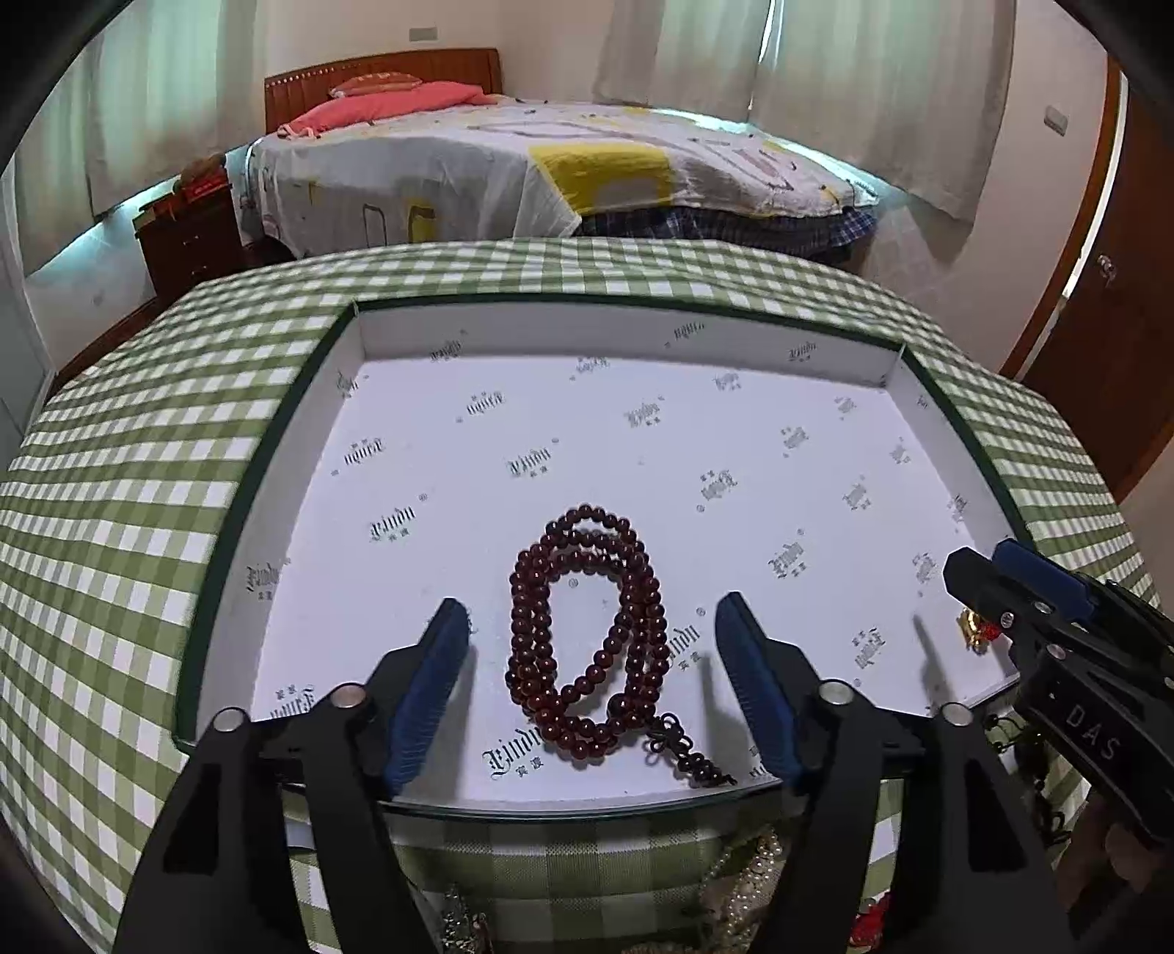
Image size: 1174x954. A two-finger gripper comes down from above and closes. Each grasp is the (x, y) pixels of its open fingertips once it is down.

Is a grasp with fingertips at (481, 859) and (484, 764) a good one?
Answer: Yes

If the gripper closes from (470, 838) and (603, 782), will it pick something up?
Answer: No

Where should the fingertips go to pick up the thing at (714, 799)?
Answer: [[587, 766], [594, 856]]

